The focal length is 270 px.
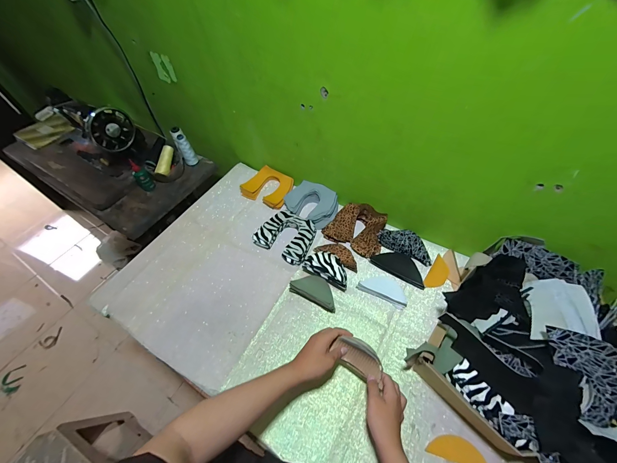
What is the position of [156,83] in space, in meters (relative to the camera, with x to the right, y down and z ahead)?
(-0.523, -0.507, 0.916)

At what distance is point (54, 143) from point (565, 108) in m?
1.571

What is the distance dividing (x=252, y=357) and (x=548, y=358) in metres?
0.548

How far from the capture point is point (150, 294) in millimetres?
691

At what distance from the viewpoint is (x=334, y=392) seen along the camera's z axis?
548 millimetres

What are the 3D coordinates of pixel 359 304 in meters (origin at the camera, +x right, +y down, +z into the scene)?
(0.124, 0.180, 0.653)

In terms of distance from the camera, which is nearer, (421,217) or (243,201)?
(421,217)

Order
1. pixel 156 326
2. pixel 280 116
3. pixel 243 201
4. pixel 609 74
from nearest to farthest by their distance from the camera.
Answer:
pixel 609 74 → pixel 156 326 → pixel 280 116 → pixel 243 201

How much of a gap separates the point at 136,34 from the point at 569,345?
1.250 m

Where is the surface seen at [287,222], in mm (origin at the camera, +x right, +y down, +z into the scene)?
(-62, -26, 783)

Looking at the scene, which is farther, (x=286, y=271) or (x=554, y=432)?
(x=286, y=271)

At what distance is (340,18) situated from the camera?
0.463m

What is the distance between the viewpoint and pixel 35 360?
1.274m

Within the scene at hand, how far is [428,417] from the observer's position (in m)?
0.513

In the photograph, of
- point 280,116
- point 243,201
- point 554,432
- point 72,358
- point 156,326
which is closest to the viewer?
point 554,432

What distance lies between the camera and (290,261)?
0.712m

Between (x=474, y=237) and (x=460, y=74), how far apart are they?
1.199 ft

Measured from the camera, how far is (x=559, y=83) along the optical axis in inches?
14.81

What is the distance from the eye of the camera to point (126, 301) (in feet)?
2.251

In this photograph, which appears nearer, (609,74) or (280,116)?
(609,74)

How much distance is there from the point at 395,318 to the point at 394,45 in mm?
555

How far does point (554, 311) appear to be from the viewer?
1.599ft

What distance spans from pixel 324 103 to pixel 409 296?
0.504 metres
